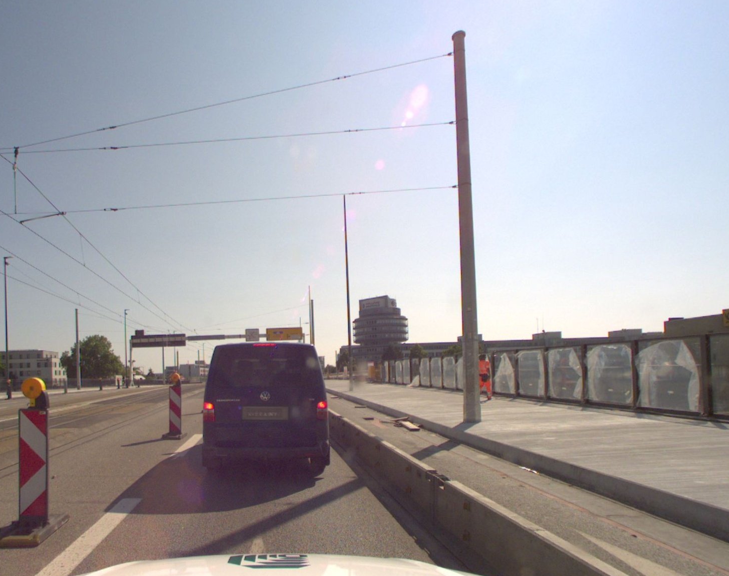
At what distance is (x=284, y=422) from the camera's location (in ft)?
21.1

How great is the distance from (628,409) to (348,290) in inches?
755

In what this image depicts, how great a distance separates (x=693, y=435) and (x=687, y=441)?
686mm

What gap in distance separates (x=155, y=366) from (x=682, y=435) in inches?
405

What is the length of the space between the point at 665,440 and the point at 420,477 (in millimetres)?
5891

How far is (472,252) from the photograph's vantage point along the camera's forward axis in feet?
43.6

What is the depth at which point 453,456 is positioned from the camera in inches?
342

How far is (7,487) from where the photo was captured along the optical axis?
17.6ft

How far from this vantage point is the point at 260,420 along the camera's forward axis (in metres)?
6.39

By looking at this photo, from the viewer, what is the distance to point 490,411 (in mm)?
14804

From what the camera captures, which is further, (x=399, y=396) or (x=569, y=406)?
(x=399, y=396)

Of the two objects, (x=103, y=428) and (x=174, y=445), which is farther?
(x=103, y=428)

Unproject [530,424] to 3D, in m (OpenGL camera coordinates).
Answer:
(3.62, -3.08, -11.63)

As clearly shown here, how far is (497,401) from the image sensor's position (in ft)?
58.6

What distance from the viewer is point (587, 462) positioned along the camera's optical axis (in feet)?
24.2

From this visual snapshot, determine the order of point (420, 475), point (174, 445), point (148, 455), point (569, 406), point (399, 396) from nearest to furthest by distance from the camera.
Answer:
1. point (420, 475)
2. point (148, 455)
3. point (174, 445)
4. point (569, 406)
5. point (399, 396)

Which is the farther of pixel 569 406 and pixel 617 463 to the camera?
pixel 569 406

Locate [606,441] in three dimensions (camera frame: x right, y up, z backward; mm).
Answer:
(4055, -2655, -9127)

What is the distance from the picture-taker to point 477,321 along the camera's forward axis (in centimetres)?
1320

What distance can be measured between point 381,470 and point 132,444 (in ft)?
18.1

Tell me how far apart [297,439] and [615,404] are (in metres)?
11.6

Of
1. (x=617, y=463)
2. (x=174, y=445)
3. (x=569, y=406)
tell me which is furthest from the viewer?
(x=569, y=406)

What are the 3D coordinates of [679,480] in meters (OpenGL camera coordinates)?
(3.59, -2.26, -6.32)
